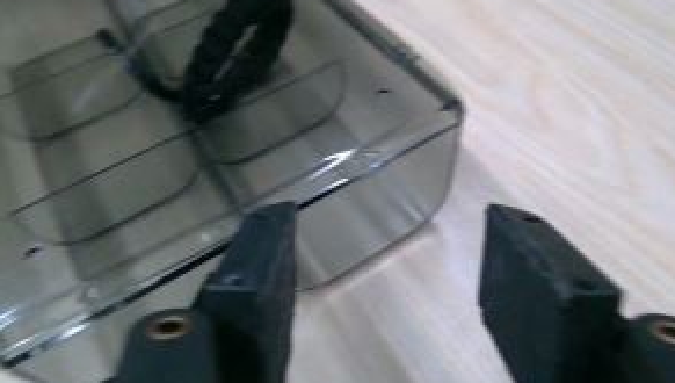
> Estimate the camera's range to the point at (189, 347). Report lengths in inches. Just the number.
2.5
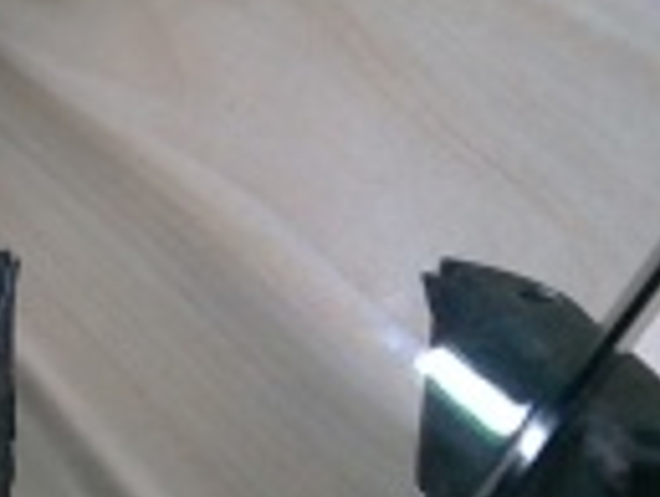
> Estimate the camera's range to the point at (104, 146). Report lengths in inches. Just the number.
7.9
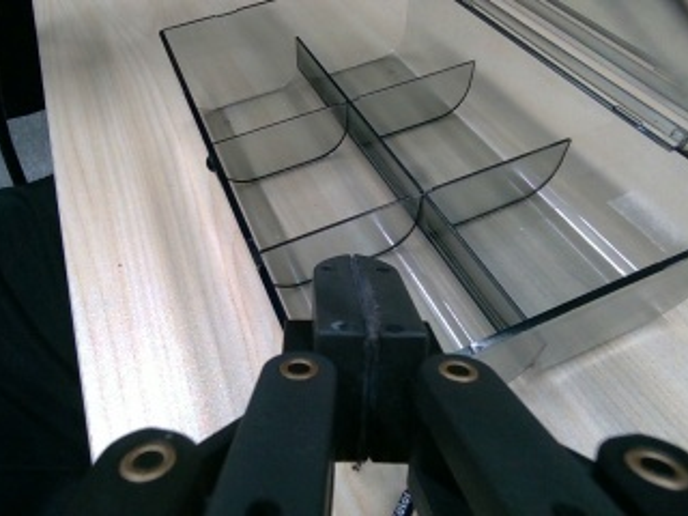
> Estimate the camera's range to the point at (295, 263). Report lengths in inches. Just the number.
6.9
